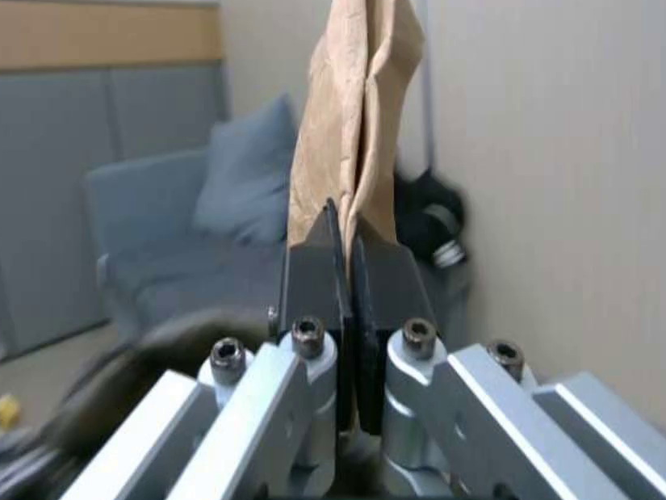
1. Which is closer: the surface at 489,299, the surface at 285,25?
The surface at 489,299.
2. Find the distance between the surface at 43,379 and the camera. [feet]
4.4 ft.
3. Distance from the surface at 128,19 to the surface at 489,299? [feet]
5.0 ft.
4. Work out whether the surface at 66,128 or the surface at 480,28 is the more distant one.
The surface at 66,128.
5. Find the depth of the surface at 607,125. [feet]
2.8 ft.
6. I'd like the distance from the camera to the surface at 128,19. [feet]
5.0 ft.
